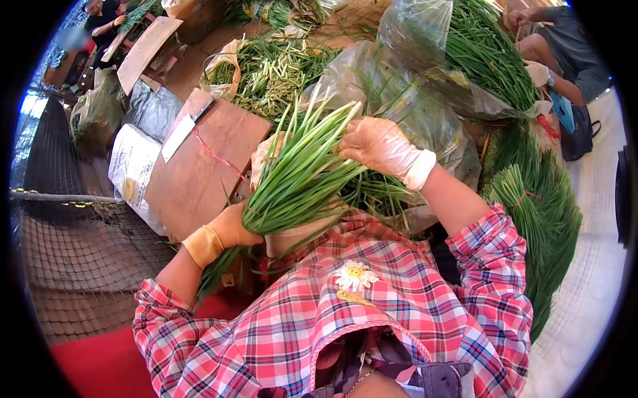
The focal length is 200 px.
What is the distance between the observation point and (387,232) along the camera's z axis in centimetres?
38.1

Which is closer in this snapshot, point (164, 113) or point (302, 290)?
point (302, 290)

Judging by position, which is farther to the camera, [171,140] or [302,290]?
[171,140]

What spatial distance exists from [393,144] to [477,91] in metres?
0.411

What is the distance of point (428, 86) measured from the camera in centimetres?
53.6

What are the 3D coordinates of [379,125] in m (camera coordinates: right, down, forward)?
(0.077, -0.097, 0.251)

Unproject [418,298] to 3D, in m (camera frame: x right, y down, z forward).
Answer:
(0.116, 0.119, 0.201)

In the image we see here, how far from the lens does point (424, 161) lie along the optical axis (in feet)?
0.762

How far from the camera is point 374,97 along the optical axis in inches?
21.31

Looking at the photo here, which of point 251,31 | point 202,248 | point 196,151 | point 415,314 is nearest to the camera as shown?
point 415,314

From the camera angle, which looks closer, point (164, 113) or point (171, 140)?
point (171, 140)

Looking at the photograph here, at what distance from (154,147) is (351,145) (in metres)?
0.887

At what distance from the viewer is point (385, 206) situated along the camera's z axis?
0.593 m

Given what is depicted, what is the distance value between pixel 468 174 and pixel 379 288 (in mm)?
637

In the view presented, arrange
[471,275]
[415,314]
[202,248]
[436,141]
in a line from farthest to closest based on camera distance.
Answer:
[436,141], [202,248], [471,275], [415,314]

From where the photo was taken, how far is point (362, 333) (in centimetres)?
16.5

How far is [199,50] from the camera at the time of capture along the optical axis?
850mm

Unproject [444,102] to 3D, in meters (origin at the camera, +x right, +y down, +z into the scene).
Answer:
(0.429, -0.333, 0.559)

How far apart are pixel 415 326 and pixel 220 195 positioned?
0.526 meters

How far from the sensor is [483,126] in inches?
26.61

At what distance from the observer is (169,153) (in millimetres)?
534

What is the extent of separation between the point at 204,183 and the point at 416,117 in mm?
661

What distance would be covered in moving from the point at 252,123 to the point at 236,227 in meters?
0.323
